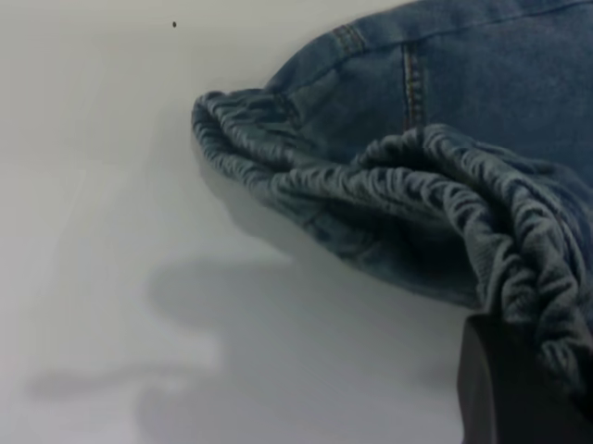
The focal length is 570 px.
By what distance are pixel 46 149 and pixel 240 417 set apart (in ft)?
0.488

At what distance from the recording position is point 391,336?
25.6cm

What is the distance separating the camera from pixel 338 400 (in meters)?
0.245

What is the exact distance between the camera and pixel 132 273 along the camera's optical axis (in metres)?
0.250

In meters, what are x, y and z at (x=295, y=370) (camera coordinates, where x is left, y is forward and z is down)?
(0.003, 0.247, 0.062)

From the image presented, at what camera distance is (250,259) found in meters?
0.259

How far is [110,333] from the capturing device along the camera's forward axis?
0.242 metres

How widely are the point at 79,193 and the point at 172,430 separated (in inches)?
4.41

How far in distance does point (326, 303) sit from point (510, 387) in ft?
0.537

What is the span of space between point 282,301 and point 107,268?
0.078 m

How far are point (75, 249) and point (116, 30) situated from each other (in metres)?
0.114

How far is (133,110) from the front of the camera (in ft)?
0.899

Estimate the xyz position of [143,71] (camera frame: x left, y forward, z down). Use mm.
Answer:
(78, 281, -78)

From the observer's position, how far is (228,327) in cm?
24.9

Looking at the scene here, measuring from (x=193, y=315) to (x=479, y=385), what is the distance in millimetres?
161

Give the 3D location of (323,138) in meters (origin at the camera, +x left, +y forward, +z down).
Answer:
(-0.010, 0.260, -0.042)

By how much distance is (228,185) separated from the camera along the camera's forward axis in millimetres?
268

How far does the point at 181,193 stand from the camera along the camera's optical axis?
264mm
